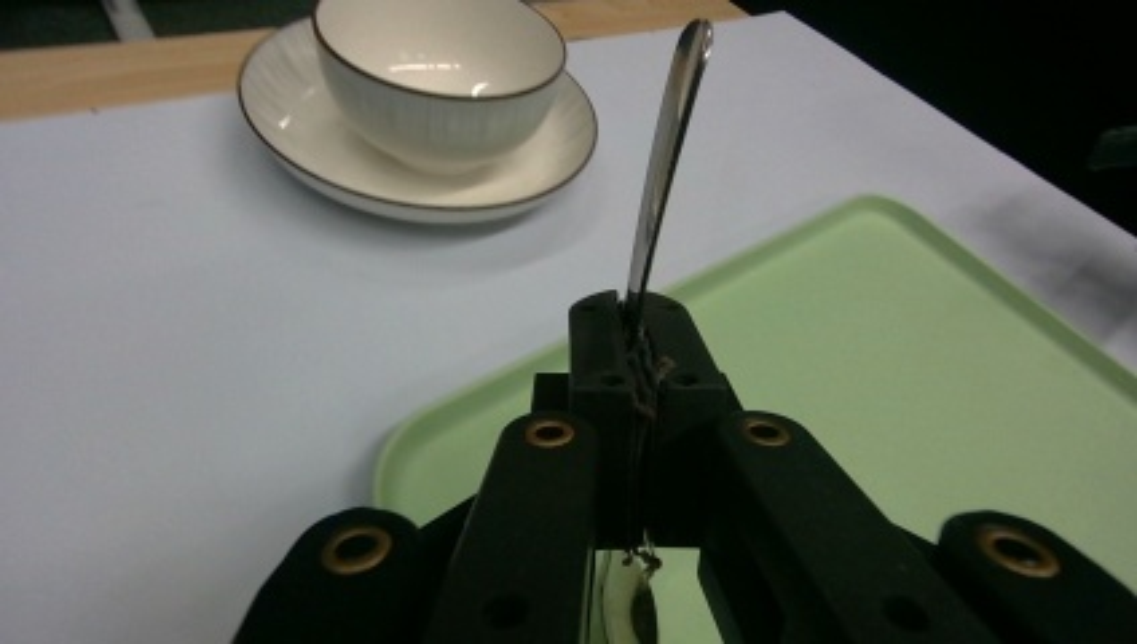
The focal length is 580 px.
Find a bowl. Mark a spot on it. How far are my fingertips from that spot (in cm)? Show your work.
Where the fingertips would meet: pixel (618, 361), depth ≈ 11.4 cm
Bowl: pixel (441, 68), depth ≈ 31.3 cm
Forward = object depth − fingertip depth = 31.3 − 11.4 = 19.9 cm
Right of the fingertips ≈ -7.8 cm
Down from the fingertips ≈ -14.4 cm
Distance = √(forward² + right² + down²) = √(19.9² + (-7.8)² + (-14.4)²) = 25.8 cm
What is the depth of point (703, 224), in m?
0.343
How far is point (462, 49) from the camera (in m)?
0.311
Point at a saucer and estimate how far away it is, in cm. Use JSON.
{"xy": [325, 154], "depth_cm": 29.1}
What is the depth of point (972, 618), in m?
0.048
